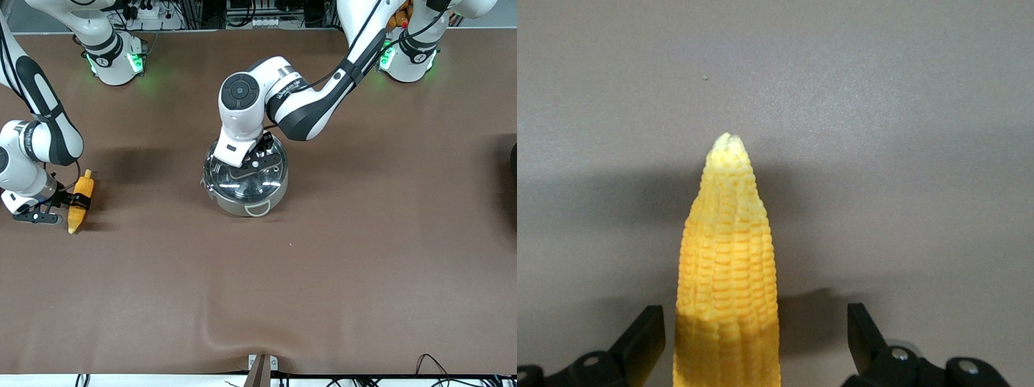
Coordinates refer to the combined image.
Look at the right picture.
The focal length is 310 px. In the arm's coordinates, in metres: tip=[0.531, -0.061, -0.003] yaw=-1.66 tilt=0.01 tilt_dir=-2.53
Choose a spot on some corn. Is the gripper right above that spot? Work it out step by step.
Corn: at (727, 266)
Where the gripper would land: (756, 308)
Gap right in the image ~ -0.008 m
Gap up in the image ~ 0.036 m
Image right, in the arm's axes = (cos(yaw), sin(yaw)) = (cos(-1.66), sin(-1.66)) = (-0.089, -0.996)
Image up, in the arm's axes = (-sin(yaw), cos(yaw)) = (0.996, -0.089)
Move = gap right * image right + gap up * image up = -0.008 * (-0.089, -0.996) + 0.036 * (0.996, -0.089) = (0.037, 0.005) m
New position = tip + move = (0.531, -0.061) + (0.037, 0.005) = (0.568, -0.056) m
Distance to move = sqrt(0.037**2 + 0.005**2) = 0.037 m
Lined up (within 0.02 m)? 0.037 >= 0.02, so no
